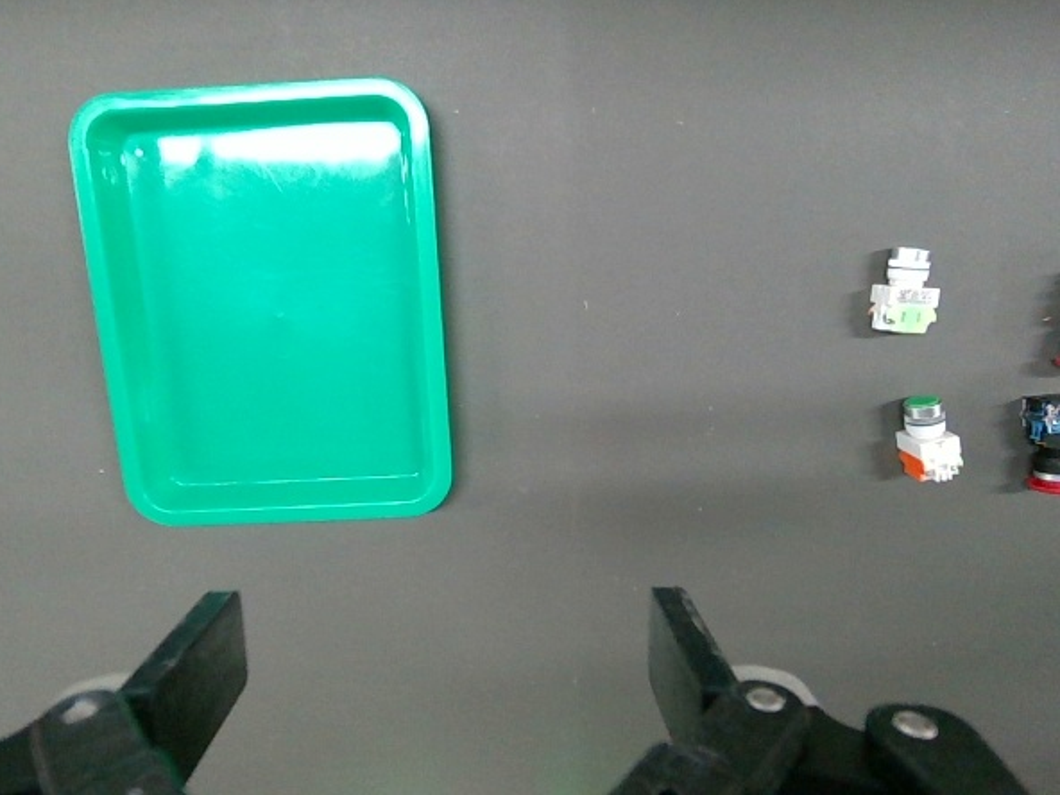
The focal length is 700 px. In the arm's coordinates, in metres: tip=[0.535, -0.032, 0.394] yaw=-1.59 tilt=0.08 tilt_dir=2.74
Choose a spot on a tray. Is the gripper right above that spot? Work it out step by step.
Tray: pixel (258, 221)
Going straight down, the gripper lands at: (494, 370)
Error right in the picture: about -0.181 m
Error up in the picture: about 0.121 m
Picture right, in the arm's axes = (cos(yaw), sin(yaw)) = (cos(-1.59), sin(-1.59)) = (-0.019, -1.000)
Picture up, in the arm's axes = (-sin(yaw), cos(yaw)) = (1.000, -0.019)
Move = error right * picture right + error up * picture up = -0.181 * (-0.019, -1.000) + 0.121 * (1.000, -0.019) = (0.124, 0.179) m
Goal = tip + move = (0.535, -0.032) + (0.124, 0.179) = (0.659, 0.147) m
Length of the move = sqrt(0.124^2 + 0.179^2) = 0.218 m
Lined up (within 0.02 m)? 0.218 >= 0.02, so no
